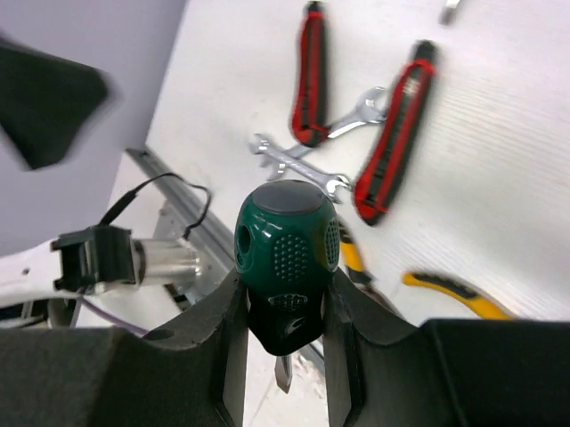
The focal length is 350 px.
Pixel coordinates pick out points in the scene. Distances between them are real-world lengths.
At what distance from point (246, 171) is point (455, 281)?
0.905 feet

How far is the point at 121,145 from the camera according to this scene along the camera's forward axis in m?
0.670

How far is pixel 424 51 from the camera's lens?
0.286m

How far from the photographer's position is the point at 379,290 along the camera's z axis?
0.318m

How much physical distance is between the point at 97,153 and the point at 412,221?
0.594 metres

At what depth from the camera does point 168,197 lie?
55.4cm

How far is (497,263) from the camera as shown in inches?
10.08

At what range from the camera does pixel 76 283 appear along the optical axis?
386mm

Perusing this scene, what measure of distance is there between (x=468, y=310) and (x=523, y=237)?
0.068 meters

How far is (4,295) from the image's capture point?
38.3cm

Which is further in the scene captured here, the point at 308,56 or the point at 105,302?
the point at 105,302

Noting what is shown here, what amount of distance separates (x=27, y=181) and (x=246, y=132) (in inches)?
17.02

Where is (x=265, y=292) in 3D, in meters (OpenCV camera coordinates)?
(-0.007, 0.023, 0.106)

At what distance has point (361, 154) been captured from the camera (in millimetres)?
336

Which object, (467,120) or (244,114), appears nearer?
(467,120)

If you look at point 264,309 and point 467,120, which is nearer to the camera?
point 264,309

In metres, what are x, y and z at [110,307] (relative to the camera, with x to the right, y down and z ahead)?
(-0.363, 0.186, 0.707)

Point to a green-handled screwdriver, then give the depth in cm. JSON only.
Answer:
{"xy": [286, 241], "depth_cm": 10.4}
